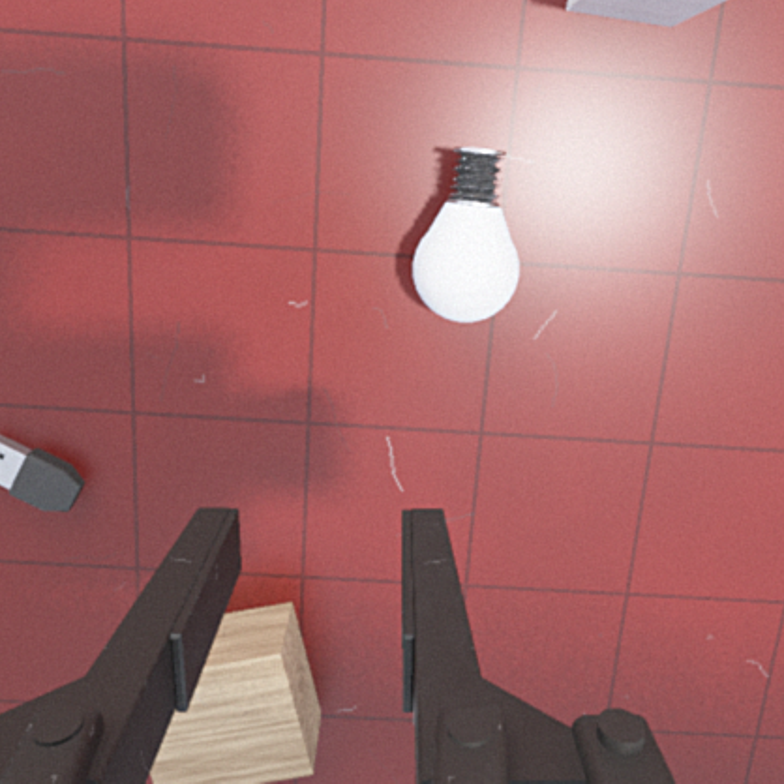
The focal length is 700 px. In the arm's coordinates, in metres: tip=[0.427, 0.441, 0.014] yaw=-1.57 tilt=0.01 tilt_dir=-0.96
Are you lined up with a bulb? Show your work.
Bulb: at (469, 244)
Where the gripper would land: (351, 382)
Gap right in the picture ≈ 0.031 m
Gap up in the picture ≈ 0.044 m
Picture right, in the arm's axes = (cos(yaw), sin(yaw)) = (cos(-1.57), sin(-1.57)) = (0.001, -1.000)
Picture up, in the arm's axes = (-sin(yaw), cos(yaw)) = (1.000, 0.001)
Move = gap right × picture right + gap up × picture up = 0.031 × (0.001, -1.000) + 0.044 × (1.000, 0.001) = (0.044, -0.031) m
Goal = tip + move = (0.427, 0.441) + (0.044, -0.031) = (0.471, 0.410) m
Length of the move = √(0.044² + (-0.031)²) = 0.054 m
Lined up (within 0.02 m)? 0.054 ≥ 0.02, so no
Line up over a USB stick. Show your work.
USB stick: at (30, 473)
Where the gripper would land: (351, 382)
Gap right in the picture ≈ -0.092 m
Gap up in the picture ≈ -0.025 m
Picture right, in the arm's axes = (cos(yaw), sin(yaw)) = (cos(-1.57), sin(-1.57)) = (0.001, -1.000)
Picture up, in the arm's axes = (-sin(yaw), cos(yaw)) = (1.000, 0.001)
Move = gap right × picture right + gap up × picture up = -0.092 × (0.001, -1.000) + (-0.025) × (1.000, 0.001) = (-0.025, 0.092) m
Goal = tip + move = (0.427, 0.441) + (-0.025, 0.092) = (0.402, 0.533) m
Length of the move = √((-0.025)² + 0.092²) = 0.095 m
Lined up already (within 0.02 m)? 0.095 ≥ 0.02, so no
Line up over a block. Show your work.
Block: at (246, 708)
Where the gripper would land: (351, 382)
Gap right in the picture ≈ -0.030 m
Gap up in the picture ≈ -0.090 m
Picture right, in the arm's axes = (cos(yaw), sin(yaw)) = (cos(-1.57), sin(-1.57)) = (0.001, -1.000)
Picture up, in the arm's axes = (-sin(yaw), cos(yaw)) = (1.000, 0.001)
Move = gap right × picture right + gap up × picture up = -0.030 × (0.001, -1.000) + (-0.090) × (1.000, 0.001) = (-0.090, 0.030) m
Goal = tip + move = (0.427, 0.441) + (-0.090, 0.030) = (0.337, 0.471) m
Length of the move = √((-0.090)² + 0.030²) = 0.095 m
Lined up already (within 0.02 m)? 0.095 ≥ 0.02, so no
